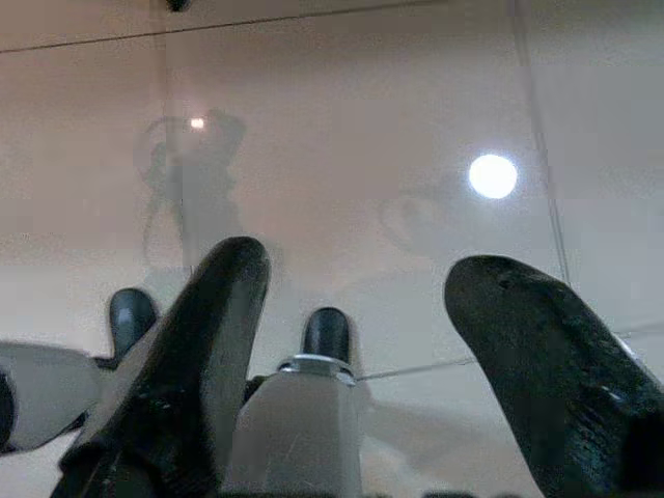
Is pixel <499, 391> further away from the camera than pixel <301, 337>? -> no
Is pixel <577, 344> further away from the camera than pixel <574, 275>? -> no
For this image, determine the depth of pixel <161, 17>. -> Approximately 25.6 in.
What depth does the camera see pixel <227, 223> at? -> Pixel <227, 223> sits about 25.3 in away.
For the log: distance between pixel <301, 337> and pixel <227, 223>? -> Around 8.1 in, point to point.
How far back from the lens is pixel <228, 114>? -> Pixel <228, 114> sits about 25.4 in away.
